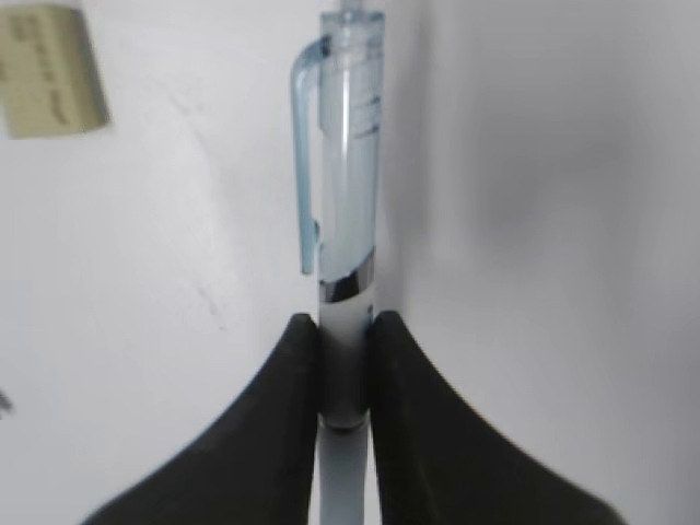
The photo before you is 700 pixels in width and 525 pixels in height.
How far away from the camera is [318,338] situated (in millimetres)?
107

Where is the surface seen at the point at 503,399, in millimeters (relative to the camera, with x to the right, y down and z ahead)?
(52, 55, 187)

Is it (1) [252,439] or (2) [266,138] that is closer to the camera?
(1) [252,439]

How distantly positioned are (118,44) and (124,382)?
0.108 metres

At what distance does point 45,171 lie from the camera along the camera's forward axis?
0.155m

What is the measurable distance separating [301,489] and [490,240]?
0.348 feet

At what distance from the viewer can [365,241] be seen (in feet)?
0.342

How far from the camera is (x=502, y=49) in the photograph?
0.145 meters

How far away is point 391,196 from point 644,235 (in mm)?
79

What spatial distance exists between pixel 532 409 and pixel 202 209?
0.130m

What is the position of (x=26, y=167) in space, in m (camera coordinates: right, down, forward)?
(-0.093, -0.021, 0.154)

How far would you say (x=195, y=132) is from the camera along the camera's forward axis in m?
0.151

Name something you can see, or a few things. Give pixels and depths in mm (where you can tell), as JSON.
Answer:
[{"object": "eraser", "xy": [49, 71], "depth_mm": 134}, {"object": "clear pale-blue pen", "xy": [348, 197]}]

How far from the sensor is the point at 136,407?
18.5 centimetres

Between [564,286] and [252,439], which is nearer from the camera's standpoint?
[252,439]

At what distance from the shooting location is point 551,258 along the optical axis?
0.168 metres

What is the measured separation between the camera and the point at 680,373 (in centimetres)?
18.4
